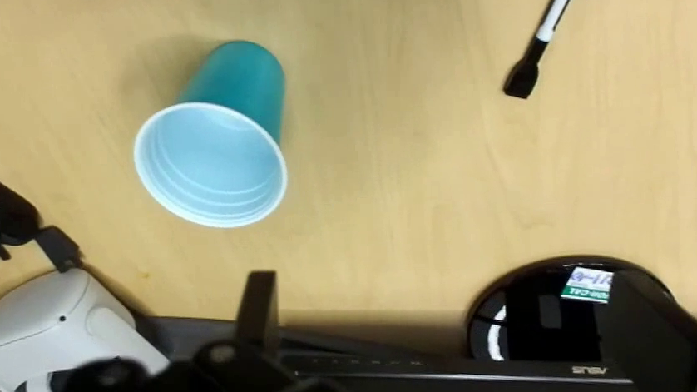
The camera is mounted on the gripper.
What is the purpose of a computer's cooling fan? It moves air through the computer to carry heat away from its components.
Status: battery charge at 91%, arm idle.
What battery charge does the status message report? 91%
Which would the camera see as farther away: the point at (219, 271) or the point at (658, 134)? point at (219, 271)
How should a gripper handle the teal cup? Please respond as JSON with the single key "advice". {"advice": "Grip the cup gently by its sides to avoid crushing its thin walls."}
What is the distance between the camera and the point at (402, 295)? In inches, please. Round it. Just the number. 25
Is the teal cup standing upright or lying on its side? Lying on its side
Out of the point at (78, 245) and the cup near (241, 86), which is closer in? cup near (241, 86)
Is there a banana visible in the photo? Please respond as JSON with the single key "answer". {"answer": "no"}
